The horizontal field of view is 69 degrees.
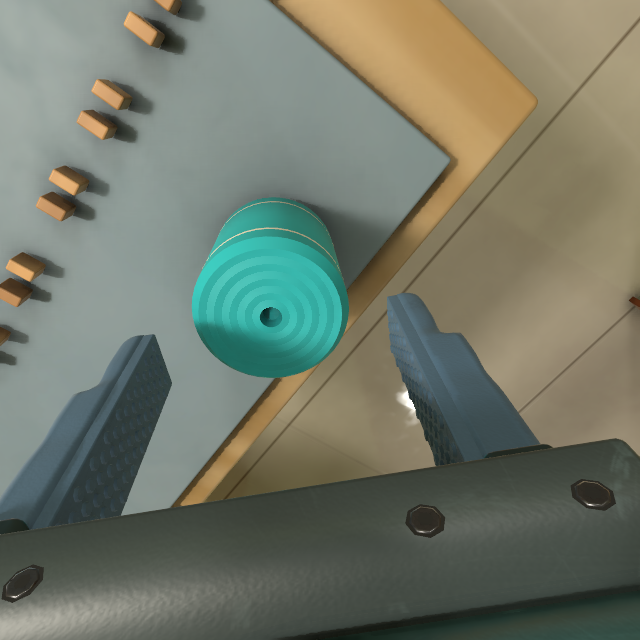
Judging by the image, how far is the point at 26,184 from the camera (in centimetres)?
20.8

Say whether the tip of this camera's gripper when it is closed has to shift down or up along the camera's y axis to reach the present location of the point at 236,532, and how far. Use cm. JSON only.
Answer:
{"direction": "down", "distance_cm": 2.0}

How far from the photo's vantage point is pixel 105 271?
0.749 feet

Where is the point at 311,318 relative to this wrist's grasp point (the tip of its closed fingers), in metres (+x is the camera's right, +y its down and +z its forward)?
(0.011, -0.007, 0.015)

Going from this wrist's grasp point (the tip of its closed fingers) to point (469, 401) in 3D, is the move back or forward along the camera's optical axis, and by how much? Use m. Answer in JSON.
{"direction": "back", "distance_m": 0.058}

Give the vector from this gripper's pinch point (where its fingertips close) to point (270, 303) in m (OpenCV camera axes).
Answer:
(-0.003, -0.013, 0.011)

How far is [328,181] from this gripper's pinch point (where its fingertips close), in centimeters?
9.8

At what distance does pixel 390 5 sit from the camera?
194mm

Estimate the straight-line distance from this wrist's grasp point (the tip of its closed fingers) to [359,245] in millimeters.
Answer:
96

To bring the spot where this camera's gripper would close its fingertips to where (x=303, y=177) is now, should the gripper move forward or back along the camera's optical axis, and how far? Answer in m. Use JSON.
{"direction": "forward", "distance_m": 0.062}

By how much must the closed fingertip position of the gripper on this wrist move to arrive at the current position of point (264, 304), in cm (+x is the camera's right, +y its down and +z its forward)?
(-0.5, -1.2, 1.1)

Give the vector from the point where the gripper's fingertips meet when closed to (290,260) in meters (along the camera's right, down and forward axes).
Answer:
(0.004, -0.027, 0.005)

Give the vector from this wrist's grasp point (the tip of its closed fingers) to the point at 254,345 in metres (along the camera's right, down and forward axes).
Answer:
(-0.010, 0.003, 0.018)

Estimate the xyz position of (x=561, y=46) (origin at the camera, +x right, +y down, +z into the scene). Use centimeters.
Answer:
(47.9, -54.3, 91.6)

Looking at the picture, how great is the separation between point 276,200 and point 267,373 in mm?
80

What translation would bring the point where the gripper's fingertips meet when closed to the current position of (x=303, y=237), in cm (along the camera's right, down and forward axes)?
(0.9, -3.6, 1.3)

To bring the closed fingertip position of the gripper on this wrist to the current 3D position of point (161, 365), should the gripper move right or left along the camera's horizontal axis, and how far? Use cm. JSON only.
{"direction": "left", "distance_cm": 3.6}

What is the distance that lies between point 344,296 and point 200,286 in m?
0.051

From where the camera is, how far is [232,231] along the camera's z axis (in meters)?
0.176

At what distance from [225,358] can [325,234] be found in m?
0.069
